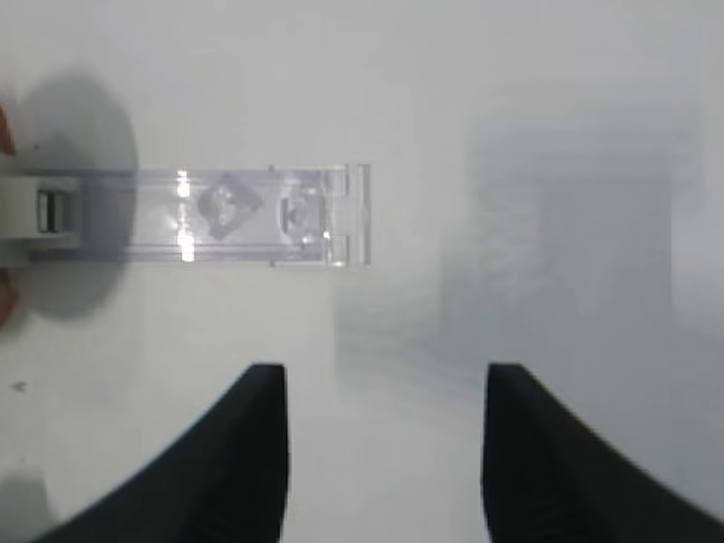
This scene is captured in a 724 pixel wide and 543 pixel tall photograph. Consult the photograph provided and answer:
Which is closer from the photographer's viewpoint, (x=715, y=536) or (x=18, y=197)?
(x=715, y=536)

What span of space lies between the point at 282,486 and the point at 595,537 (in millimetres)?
59

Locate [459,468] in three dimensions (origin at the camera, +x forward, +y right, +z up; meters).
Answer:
(0.279, 0.037, -0.075)

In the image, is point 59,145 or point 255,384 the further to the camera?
point 59,145

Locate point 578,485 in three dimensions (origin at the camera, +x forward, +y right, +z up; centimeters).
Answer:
(8.1, 2.4, -2.3)

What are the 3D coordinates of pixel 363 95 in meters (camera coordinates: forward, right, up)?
(0.274, 0.001, 0.066)

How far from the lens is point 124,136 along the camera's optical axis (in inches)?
10.84

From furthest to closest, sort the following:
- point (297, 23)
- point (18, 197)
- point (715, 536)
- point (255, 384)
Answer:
point (297, 23) → point (18, 197) → point (255, 384) → point (715, 536)

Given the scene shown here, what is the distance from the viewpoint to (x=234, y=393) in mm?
107

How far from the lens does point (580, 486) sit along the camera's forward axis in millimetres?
80

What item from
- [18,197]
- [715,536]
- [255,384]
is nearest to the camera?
[715,536]

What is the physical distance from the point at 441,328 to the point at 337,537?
0.289ft

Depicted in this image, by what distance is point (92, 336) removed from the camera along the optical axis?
27.9cm

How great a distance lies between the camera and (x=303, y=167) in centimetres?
27.5

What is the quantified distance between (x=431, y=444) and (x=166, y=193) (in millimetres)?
137

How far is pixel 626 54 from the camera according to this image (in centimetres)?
27.2

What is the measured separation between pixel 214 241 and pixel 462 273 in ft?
0.308

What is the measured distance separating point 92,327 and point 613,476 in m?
0.234

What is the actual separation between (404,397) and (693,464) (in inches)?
4.42

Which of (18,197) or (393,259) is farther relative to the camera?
(393,259)

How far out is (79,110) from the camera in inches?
10.83

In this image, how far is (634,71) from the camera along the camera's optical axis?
10.72 inches

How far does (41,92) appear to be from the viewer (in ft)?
0.902
